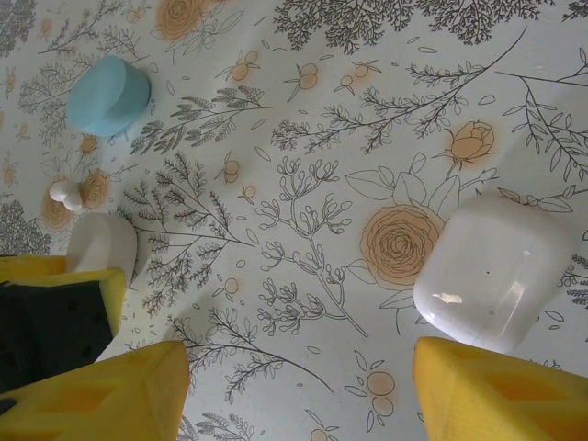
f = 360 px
Operator: need distance point (366, 304) to the glossy white rounded-square plastic case @ (496, 271)
Report lengths in cm.
Robot: 6.1 cm
Operator: which one is more distant the glossy white rounded-square plastic case @ (496, 271) or point (327, 115)
Robot: Point (327, 115)
Operator: what is distance of point (356, 408) to the camera
Report lengths in cm.
Robot: 17.0 cm
Operator: 36 cm: is point (347, 302) farther than that from the camera? Reply YES or NO.
Robot: NO
Operator: Depth to point (31, 257), please. Report lengths in cm.
Robot: 21.5 cm
Operator: What distance is there between point (430, 164) and point (559, 186) in cm?
Robot: 5.2 cm
Operator: Find the distance between point (430, 164) and the camera. Report lengths in cm.
Robot: 16.9 cm
